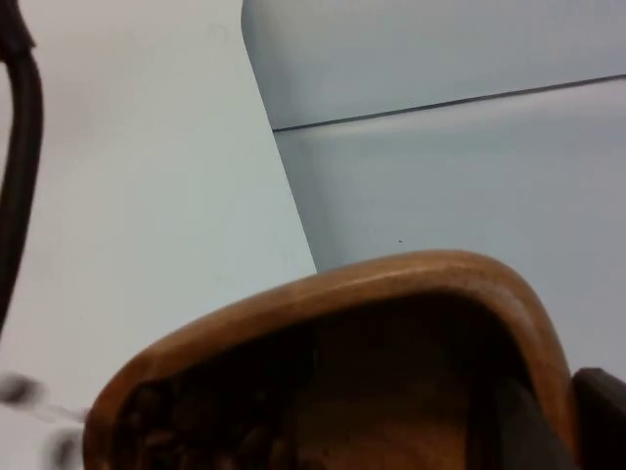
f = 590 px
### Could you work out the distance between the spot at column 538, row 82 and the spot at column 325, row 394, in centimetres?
32.5 cm

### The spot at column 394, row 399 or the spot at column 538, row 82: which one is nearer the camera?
the spot at column 394, row 399

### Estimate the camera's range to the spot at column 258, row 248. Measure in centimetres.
49.6 cm

